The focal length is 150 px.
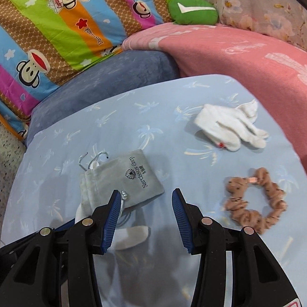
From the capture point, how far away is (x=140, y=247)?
0.440 ft

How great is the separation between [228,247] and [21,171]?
493 mm

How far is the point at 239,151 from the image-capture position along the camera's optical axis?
0.172 meters

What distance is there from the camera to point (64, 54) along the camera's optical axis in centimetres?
53.9

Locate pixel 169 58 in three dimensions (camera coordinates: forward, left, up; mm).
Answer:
(534, -74, 414)

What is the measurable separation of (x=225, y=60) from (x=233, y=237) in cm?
41.4

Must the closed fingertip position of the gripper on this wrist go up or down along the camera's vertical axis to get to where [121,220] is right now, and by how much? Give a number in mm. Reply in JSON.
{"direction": "down", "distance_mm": 38}

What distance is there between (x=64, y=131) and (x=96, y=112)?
101 mm

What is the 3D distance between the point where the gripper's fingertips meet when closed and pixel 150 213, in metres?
0.039

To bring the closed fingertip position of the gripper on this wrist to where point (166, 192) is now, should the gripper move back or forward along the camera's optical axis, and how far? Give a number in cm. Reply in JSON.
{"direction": "forward", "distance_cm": 3.9}

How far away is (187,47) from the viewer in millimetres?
401

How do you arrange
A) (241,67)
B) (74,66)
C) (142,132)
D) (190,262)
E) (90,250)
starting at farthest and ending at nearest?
1. (74,66)
2. (241,67)
3. (142,132)
4. (190,262)
5. (90,250)

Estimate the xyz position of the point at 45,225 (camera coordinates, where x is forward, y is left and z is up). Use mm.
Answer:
(175, 182, -120)

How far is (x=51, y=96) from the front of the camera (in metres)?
0.607

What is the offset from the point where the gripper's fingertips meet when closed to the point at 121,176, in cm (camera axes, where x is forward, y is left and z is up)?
(4.1, 3.2, 1.4)

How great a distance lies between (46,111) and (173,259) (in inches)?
24.98

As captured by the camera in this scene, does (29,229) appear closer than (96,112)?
Yes

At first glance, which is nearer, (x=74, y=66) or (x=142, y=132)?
(x=142, y=132)

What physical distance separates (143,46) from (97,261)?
2.688 ft

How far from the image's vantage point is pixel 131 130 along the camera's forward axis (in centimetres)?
24.5

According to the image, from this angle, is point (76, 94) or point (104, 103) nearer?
point (104, 103)

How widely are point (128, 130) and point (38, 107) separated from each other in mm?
694

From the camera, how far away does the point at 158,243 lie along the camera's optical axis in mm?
133

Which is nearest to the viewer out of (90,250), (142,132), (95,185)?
(90,250)

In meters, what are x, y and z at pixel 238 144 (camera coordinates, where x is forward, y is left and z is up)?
(0.168, -0.110, 0.013)

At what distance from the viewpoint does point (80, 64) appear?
650 millimetres

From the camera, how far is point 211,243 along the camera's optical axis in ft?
0.195
